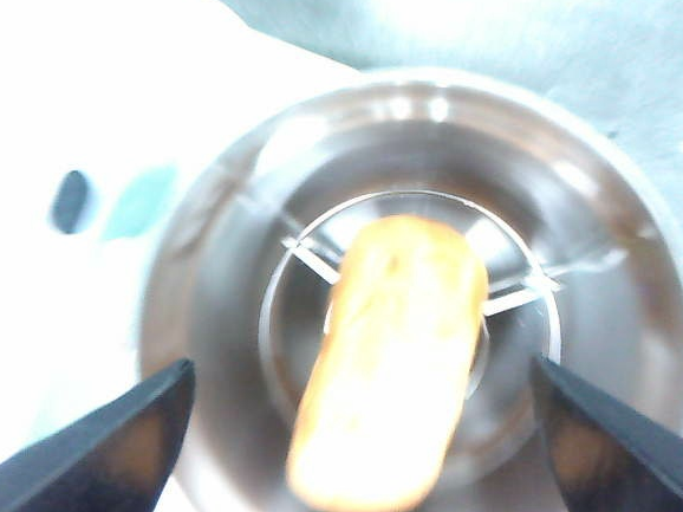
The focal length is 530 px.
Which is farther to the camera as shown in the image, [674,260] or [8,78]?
[8,78]

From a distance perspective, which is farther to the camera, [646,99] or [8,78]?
[646,99]

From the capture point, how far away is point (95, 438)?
89 millimetres

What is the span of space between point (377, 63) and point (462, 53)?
45 mm

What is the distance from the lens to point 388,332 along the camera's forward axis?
0.497ft

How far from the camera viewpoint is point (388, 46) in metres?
0.285

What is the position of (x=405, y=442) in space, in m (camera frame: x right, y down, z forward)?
(0.018, 0.053, 0.151)

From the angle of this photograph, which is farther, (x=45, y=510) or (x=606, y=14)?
(x=606, y=14)

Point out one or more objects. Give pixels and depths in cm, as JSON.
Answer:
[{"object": "potato", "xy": [389, 361], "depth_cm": 15.0}]

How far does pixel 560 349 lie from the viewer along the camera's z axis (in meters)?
0.201

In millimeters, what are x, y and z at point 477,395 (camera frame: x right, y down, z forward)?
(57, 58, 223)

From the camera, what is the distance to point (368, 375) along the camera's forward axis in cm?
15.1

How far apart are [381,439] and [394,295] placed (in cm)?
4.0

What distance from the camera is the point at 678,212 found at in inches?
9.96

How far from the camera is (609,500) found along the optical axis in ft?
0.294

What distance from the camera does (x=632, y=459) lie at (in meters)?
0.082

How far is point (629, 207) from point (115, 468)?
15.2 cm

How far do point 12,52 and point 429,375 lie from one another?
0.192m
